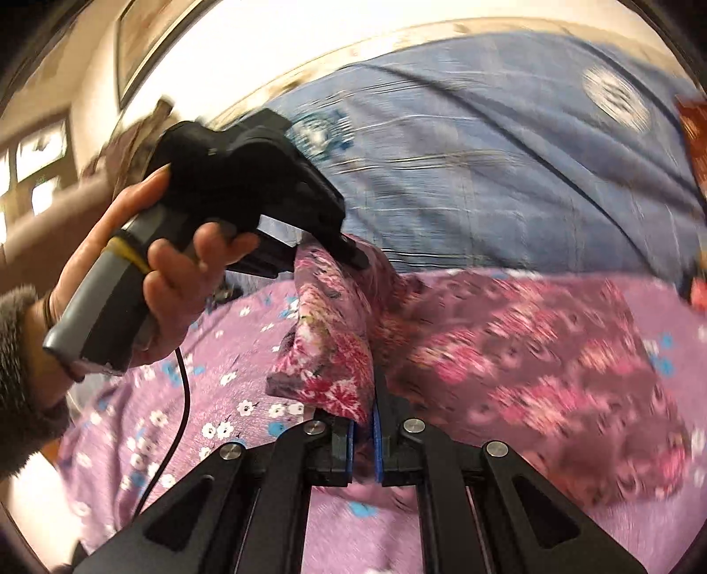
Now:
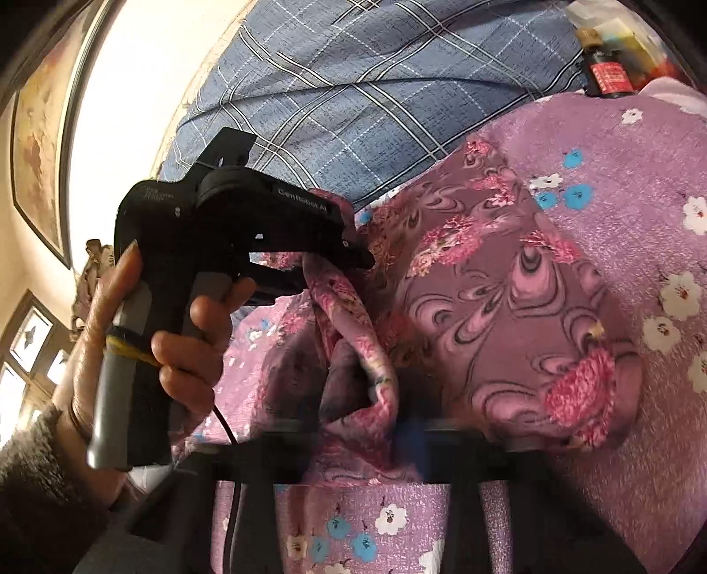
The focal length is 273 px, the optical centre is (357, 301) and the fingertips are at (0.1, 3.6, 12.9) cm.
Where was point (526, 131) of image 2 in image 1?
[642, 299]
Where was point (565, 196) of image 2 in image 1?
[660, 363]
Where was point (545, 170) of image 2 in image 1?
[650, 337]
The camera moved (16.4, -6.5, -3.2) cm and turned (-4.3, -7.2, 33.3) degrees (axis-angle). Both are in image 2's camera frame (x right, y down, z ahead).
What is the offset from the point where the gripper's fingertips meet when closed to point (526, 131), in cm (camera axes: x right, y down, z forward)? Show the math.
Same point in image 1: (642, 299)
Lens distortion: too large to triangulate
Depth by eye ≈ 17.6 cm
Right of the camera ≈ 15.5 cm
Down from the camera ≈ -15.5 cm
Offset = (right, down, depth) - fingertips = (15.5, -15.5, 17.6) - (0.1, 3.6, 12.9) = (15.4, -19.1, 4.7) cm
Between the fingers? no
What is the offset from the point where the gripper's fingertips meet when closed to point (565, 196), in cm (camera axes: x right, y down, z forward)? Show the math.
Same point in image 1: (660, 363)
Lens distortion: too large to triangulate
Depth by eye ≈ 12.3 cm
Right of the camera ≈ 12.9 cm
Down from the camera ≈ -6.5 cm
Offset = (right, down, depth) - fingertips = (12.9, -6.5, 12.3) - (0.1, 3.6, 12.9) = (12.8, -10.1, -0.6) cm
Between the fingers? no
